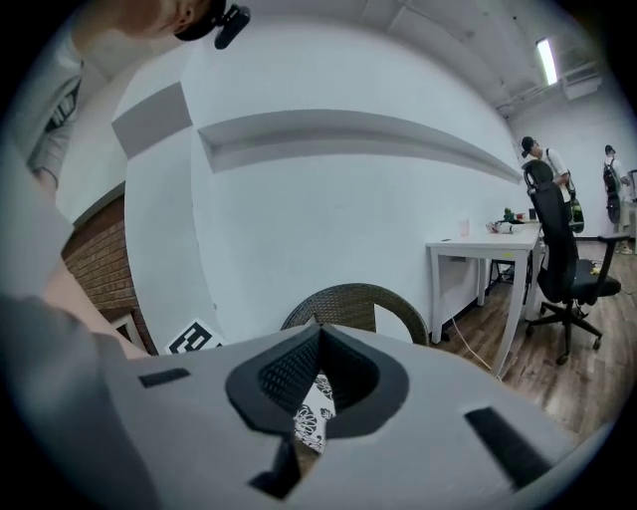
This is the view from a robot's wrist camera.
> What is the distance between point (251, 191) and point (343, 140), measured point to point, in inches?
22.9 in
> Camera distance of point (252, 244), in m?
0.665 m
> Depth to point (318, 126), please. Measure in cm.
66.2 cm
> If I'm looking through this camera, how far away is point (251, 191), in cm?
65.5 cm
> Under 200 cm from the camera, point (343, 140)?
Yes
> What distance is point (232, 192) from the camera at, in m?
0.637 m
